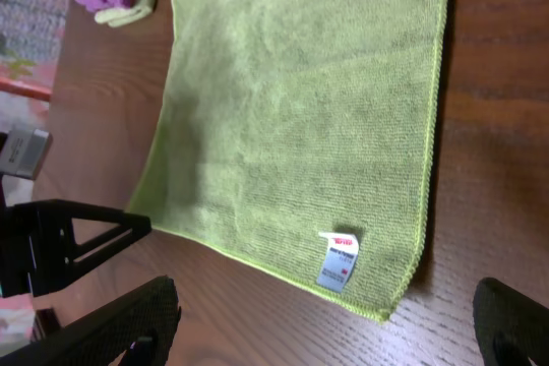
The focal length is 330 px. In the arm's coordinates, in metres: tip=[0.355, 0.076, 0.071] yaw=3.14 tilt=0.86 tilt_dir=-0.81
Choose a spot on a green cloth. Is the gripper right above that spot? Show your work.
Green cloth: pixel (290, 157)
Going straight down, the gripper lands at: (430, 275)
Offset right in the picture ≈ -0.093 m
Offset up in the picture ≈ 0.071 m
Picture right, in the arm's axes = (cos(yaw), sin(yaw)) = (cos(3.14), sin(3.14)) = (-1.000, 0.002)
Picture up, in the arm's axes = (-sin(yaw), cos(yaw)) = (-0.002, -1.000)
Move = offset right · picture right + offset up · picture up = -0.093 · (-1.000, 0.002) + 0.071 · (-0.002, -1.000) = (0.093, -0.071) m
New position = tip + move = (0.355, 0.076) + (0.093, -0.071) = (0.448, 0.005) m
Length of the move = √(0.093² + (-0.071)²) = 0.117 m
Lined up (within 0.02 m)? 0.117 ≥ 0.02, so no
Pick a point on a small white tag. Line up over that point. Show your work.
Small white tag: pixel (342, 252)
Going straight down, the gripper lands at: (430, 275)
Offset right in the picture ≈ -0.050 m
Offset up in the picture ≈ 0.009 m
Picture right, in the arm's axes = (cos(yaw), sin(yaw)) = (cos(3.14), sin(3.14)) = (-1.000, 0.002)
Picture up, in the arm's axes = (-sin(yaw), cos(yaw)) = (-0.002, -1.000)
Move = offset right · picture right + offset up · picture up = -0.050 · (-1.000, 0.002) + 0.009 · (-0.002, -1.000) = (0.050, -0.009) m
New position = tip + move = (0.355, 0.076) + (0.050, -0.009) = (0.405, 0.067) m
Length of the move = √(0.050² + (-0.009)²) = 0.051 m
Lined up to begin with (within 0.02 m)? 0.051 ≥ 0.02, so no
